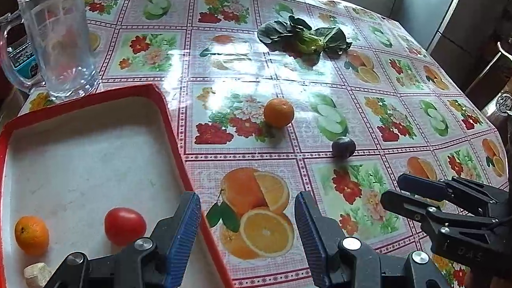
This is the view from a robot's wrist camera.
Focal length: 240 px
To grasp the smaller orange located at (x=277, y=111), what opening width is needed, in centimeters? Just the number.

3.4

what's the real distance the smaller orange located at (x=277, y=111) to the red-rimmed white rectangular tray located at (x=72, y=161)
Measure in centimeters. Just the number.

22.6

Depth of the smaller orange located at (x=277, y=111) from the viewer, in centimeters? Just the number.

26.2

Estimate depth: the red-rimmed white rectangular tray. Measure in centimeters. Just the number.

19.9

